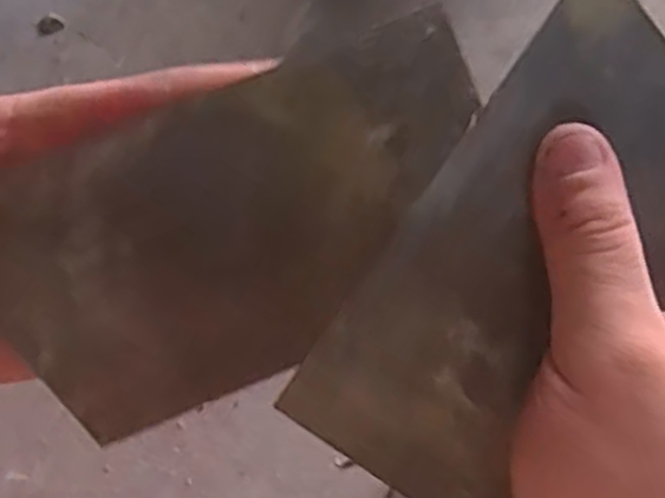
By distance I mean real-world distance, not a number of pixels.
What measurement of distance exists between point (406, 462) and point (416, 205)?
0.221 ft

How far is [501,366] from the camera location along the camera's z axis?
22.1 centimetres

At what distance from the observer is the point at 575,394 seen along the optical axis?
0.621ft

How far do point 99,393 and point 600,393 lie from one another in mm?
121

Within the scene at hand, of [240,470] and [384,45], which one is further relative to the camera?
[240,470]

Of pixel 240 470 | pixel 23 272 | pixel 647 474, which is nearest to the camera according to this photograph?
pixel 647 474

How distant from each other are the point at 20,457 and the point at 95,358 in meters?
0.558

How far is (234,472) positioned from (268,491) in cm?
3.3

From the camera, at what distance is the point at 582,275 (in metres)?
0.197

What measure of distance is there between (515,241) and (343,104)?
0.190 ft

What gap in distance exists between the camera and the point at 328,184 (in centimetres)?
21.4

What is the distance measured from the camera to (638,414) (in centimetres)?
18.2

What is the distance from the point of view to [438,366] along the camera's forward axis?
0.720 feet

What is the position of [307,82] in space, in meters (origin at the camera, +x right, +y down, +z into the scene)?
(-0.006, -0.043, 0.213)

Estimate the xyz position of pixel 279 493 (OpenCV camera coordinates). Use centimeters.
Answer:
(-4.5, 20.6, 70.8)

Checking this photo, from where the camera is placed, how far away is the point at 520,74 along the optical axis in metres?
0.216

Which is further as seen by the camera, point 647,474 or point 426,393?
point 426,393

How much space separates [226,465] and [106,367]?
1.721 feet

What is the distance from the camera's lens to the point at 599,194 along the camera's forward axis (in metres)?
0.203

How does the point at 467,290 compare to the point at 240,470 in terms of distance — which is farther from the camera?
the point at 240,470

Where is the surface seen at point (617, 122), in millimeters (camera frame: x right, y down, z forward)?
(76, -34, 220)

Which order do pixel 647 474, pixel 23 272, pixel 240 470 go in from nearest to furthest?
pixel 647 474, pixel 23 272, pixel 240 470

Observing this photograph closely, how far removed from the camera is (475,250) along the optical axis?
0.219 meters
